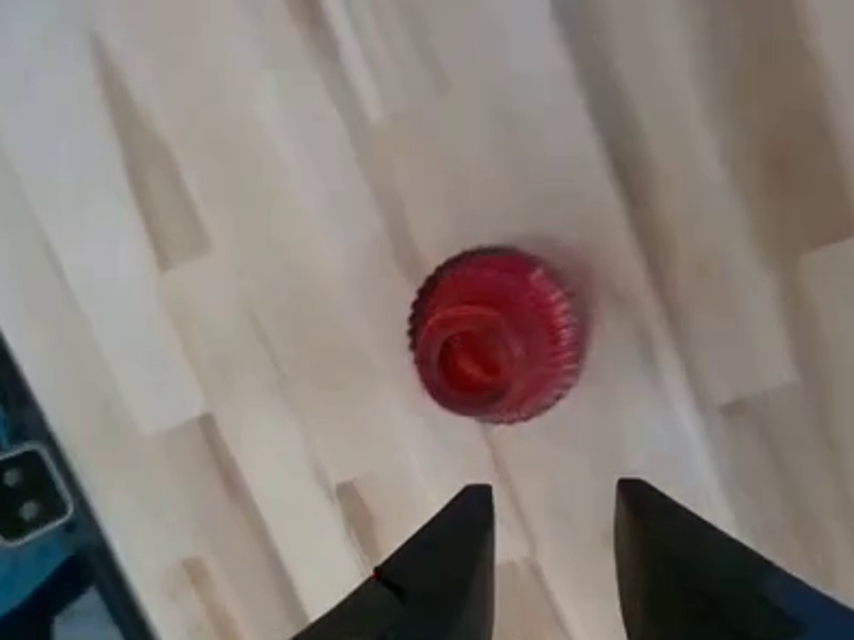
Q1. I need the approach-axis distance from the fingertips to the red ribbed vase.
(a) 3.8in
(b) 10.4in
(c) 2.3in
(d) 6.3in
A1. (a)

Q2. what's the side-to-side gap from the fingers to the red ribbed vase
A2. 0.3in to the left

